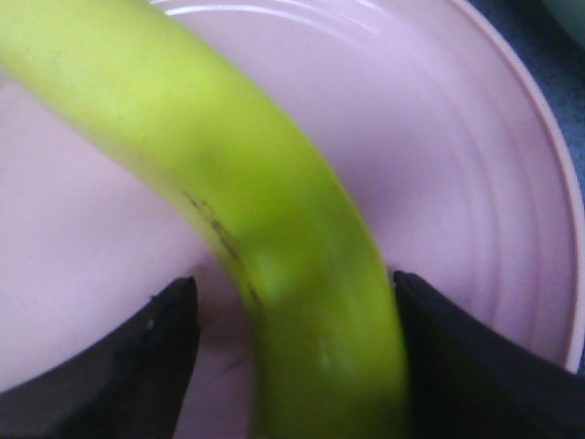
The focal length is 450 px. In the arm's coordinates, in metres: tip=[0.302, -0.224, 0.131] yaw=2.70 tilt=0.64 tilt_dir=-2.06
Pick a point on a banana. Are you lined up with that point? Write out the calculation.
Banana: at (228, 183)
Spot straight below the gripper: (291, 329)
Error right in the image ≈ -0.017 m
Error up in the image ≈ 0.031 m
Image right, in the arm's axes = (cos(yaw), sin(yaw)) = (cos(2.70), sin(2.70)) = (-0.904, 0.427)
Image up, in the arm's axes = (-sin(yaw), cos(yaw)) = (-0.427, -0.904)
Move = error right × image right + error up × image up = -0.017 × (-0.904, 0.427) + 0.031 × (-0.427, -0.904) = (0.002, -0.035) m
Target = tip + move = (0.302, -0.224) + (0.002, -0.035) = (0.304, -0.259) m
Distance to move = √(0.002² + (-0.035)²) = 0.035 m
Lined up (within 0.02 m)? 0.035 ≥ 0.02, so no
